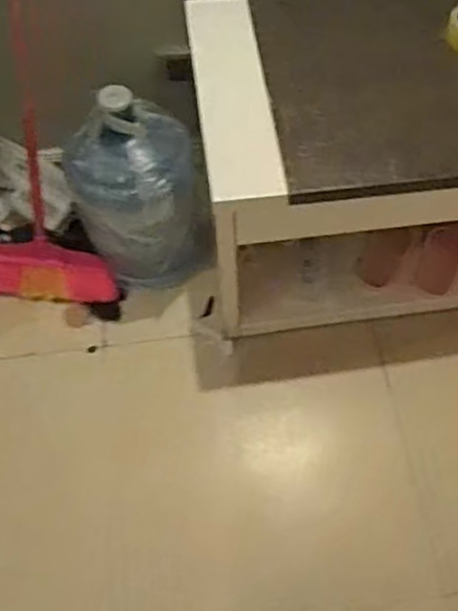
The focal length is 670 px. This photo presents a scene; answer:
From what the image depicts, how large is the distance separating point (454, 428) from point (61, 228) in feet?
2.990

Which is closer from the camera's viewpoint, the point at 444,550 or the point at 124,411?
the point at 444,550

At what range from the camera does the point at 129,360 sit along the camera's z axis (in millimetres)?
1409

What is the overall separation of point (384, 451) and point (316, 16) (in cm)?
86.2

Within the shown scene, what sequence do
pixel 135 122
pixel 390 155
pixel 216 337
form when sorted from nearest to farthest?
pixel 390 155 < pixel 135 122 < pixel 216 337

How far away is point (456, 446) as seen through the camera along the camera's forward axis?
4.142 feet

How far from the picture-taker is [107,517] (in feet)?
4.222

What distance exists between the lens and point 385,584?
1.211m

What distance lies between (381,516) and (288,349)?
15.43 inches

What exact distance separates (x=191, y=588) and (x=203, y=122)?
0.835 meters

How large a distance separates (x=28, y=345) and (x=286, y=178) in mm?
668

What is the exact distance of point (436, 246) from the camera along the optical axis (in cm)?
140.4

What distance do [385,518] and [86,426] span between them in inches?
23.71

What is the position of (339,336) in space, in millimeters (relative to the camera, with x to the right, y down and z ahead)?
(248, 68, 1461)

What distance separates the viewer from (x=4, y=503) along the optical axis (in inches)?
50.46

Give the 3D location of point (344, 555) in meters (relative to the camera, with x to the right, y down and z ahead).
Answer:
(0.219, 0.466, 1.254)

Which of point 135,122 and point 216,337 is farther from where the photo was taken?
point 216,337

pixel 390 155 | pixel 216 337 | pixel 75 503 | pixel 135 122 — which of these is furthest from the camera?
pixel 216 337

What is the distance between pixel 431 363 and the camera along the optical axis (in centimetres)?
131.3

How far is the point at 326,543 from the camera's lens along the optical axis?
50.07 inches

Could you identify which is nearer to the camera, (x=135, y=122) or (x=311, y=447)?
(x=135, y=122)

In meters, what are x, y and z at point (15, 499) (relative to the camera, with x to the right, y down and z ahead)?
(-0.386, 0.354, 1.286)

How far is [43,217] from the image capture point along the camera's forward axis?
141.3cm
